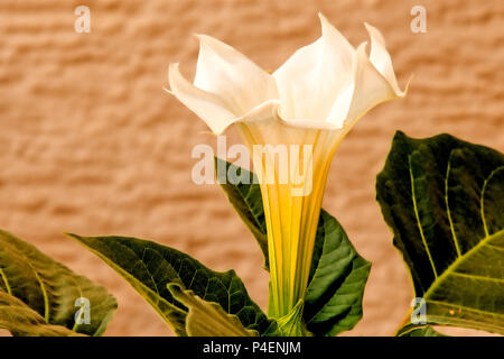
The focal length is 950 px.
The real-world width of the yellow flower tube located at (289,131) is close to 11.7 cm.
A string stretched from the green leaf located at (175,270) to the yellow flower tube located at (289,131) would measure 10.7 cm.
